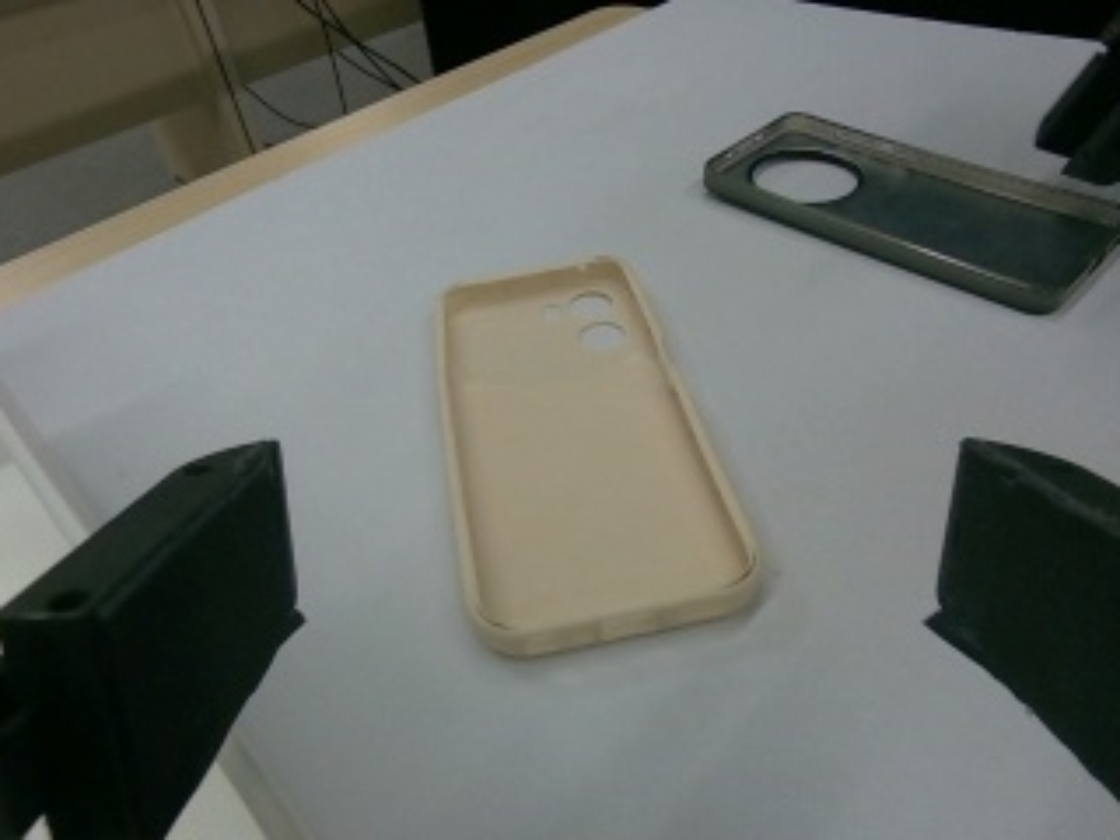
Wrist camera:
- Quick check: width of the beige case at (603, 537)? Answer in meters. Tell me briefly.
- To grasp the beige case at (603, 537), the gripper must open about 0.083 m.
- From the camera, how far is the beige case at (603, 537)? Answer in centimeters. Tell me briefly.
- From the viewpoint of this photo, the beige case at (603, 537) is 22.6 cm away.
